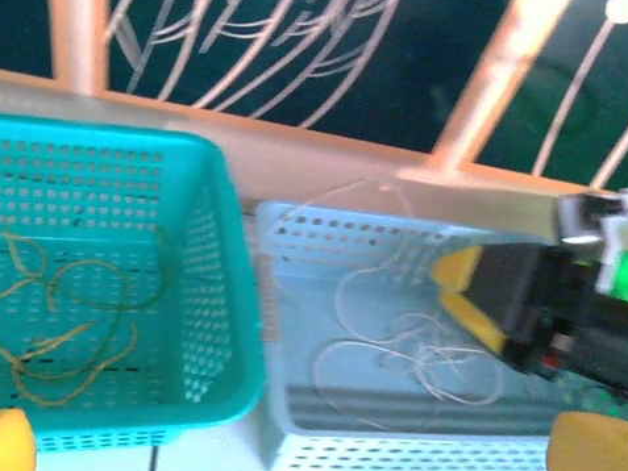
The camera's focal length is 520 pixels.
Prompt: Which one is closer to the lens, the spot at (320, 233) or the spot at (111, 403), in this image?
Response: The spot at (111, 403)

Prompt: Let me know how far beyond the spot at (300, 391) the spot at (400, 128) sits along the viewing direction.
Response: 8.5 cm

Prompt: From the camera's point of view, is the spot at (614, 383) or the spot at (360, 24) farther away?
Response: The spot at (360, 24)

Prompt: Estimate the camera's range to the spot at (306, 450).
Response: 32.2 cm

